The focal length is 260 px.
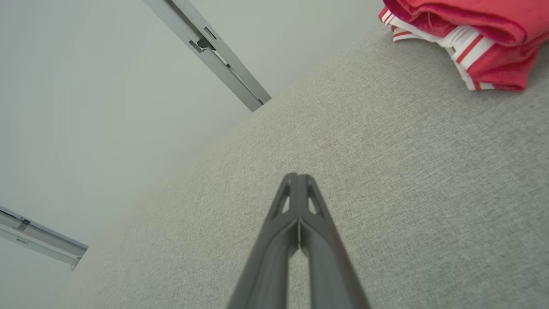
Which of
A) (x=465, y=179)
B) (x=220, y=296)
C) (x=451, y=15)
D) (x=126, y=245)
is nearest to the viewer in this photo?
(x=465, y=179)

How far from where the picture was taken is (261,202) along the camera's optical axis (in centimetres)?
25.7

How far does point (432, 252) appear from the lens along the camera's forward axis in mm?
138

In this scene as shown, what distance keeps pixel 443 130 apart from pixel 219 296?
0.224 metres

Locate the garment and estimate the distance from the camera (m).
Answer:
[477, 20], 0.155 m

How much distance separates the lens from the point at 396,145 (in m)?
0.194

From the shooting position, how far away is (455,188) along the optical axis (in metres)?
0.149

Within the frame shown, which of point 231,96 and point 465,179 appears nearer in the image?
point 465,179

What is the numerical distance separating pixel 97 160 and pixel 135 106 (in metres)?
0.165

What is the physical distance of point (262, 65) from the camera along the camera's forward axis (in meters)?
0.584

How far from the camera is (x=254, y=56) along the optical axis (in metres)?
0.575

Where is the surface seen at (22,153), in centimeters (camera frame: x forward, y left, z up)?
(57.5, 55.7, 0.1)

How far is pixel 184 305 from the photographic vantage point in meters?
0.240

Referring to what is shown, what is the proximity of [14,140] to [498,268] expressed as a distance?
2.655ft

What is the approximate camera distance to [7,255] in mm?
689

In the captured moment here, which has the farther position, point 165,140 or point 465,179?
point 165,140

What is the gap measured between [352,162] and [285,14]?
452mm

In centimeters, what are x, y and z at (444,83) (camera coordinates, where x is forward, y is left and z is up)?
(20.2, -14.0, 5.9)
